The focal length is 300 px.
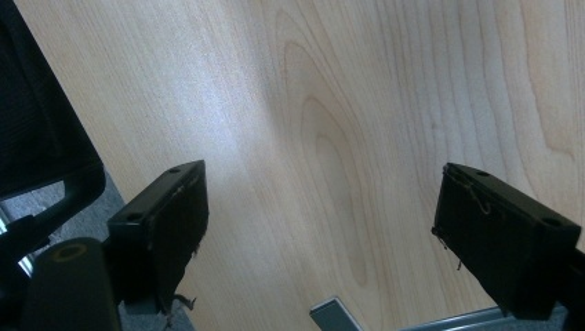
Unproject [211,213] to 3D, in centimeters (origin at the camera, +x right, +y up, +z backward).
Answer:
(-4.8, -2.9, -18.1)

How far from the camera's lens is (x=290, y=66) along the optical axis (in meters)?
0.156

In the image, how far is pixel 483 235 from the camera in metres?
0.079

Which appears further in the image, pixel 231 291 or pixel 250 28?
pixel 231 291

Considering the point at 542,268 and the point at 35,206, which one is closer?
the point at 542,268

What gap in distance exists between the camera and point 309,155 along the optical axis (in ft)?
0.556

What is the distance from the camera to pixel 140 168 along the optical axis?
0.174 meters

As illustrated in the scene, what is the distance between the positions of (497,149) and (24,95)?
0.296 metres

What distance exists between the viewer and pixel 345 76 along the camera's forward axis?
0.513 ft

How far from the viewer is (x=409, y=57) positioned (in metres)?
0.153

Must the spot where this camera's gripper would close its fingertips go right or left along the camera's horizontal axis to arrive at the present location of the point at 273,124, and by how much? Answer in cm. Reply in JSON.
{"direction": "left", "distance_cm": 1.9}

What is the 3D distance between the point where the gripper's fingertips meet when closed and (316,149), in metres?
0.058

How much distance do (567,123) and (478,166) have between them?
49 mm

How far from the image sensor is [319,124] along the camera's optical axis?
164mm

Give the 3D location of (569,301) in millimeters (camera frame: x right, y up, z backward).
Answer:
(59, -29, -64)

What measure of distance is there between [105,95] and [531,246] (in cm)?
19.0

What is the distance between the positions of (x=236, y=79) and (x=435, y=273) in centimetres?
17.0

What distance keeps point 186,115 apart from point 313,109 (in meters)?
0.069

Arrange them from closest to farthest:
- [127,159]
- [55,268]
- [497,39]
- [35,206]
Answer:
[55,268] < [497,39] < [127,159] < [35,206]

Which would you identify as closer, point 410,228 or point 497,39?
point 497,39

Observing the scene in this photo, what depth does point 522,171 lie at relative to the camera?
16.9 cm

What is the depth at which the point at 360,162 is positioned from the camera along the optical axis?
17.0 cm

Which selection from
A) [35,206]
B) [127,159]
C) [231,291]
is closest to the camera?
[127,159]

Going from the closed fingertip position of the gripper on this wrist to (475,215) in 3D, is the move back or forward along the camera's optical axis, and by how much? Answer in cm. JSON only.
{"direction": "back", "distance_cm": 3.1}

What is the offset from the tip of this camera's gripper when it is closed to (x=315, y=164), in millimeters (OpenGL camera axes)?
(4, 7, -59)

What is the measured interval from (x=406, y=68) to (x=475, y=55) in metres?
0.035

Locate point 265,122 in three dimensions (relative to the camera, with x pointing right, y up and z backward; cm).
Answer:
(-1.4, 2.4, -16.5)
